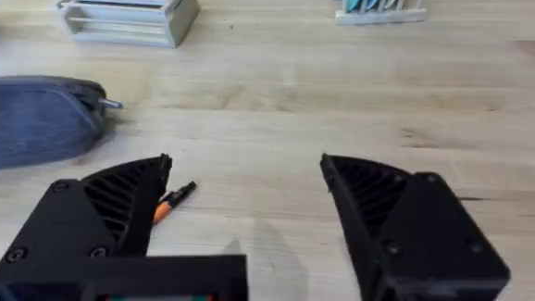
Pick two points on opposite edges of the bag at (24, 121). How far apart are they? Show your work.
Real size ≈ 10.1 cm
Edges: (20, 76), (29, 164)
Size in pixels = √((29 - 20)² + (164 - 76)²) = 88 px
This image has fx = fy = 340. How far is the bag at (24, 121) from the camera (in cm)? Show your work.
Distance = focal length × real size / size in pixels = 340 × 10.1 / 88 = 39.0 cm
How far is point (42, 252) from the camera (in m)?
0.109
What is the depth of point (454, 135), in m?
0.369
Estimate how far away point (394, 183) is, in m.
0.143
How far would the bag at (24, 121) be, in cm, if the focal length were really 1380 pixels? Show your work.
Distance = focal length × real size / size in pixels = 1380 × 10.1 / 88 = 158.4 cm
